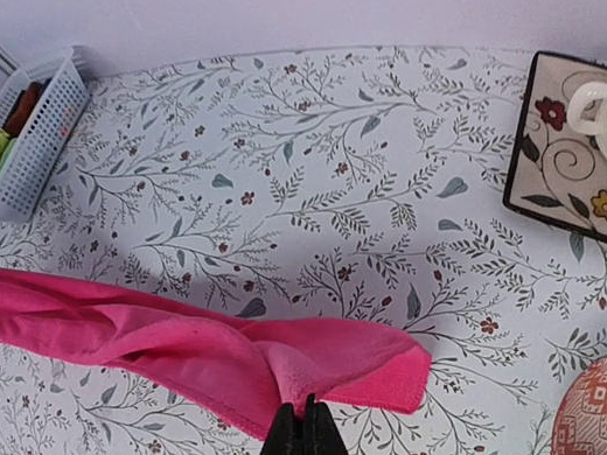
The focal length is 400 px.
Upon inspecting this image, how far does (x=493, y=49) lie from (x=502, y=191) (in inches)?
7.76

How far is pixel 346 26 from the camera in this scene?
452mm

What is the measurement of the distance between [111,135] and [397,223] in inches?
18.51

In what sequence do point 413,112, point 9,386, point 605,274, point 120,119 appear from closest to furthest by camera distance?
point 605,274 → point 413,112 → point 9,386 → point 120,119

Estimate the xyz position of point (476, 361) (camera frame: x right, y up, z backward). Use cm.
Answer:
(14.2, -11.0, -29.4)

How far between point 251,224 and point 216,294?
8.2 cm

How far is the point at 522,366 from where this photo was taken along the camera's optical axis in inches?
10.95

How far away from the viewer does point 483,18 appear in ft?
1.230

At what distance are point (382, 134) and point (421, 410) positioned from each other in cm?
27.5

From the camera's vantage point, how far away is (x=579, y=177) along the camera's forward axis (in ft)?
1.019

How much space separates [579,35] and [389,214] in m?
0.311

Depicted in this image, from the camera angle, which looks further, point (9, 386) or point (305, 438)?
point (9, 386)

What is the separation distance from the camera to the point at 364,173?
399 millimetres

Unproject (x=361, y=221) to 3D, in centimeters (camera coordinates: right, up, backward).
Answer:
(5.5, 0.6, -37.9)

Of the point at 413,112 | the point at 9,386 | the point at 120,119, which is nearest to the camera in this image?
the point at 413,112

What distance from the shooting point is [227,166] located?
18.22 inches

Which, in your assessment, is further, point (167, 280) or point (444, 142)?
point (167, 280)

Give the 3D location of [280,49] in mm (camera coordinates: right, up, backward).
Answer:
(-31, 248, -518)

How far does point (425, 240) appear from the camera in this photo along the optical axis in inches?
13.78

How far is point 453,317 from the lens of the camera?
31.5 centimetres

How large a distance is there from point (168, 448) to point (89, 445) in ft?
0.396

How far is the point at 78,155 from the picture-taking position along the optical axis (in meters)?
0.590

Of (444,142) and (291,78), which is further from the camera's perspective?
(291,78)
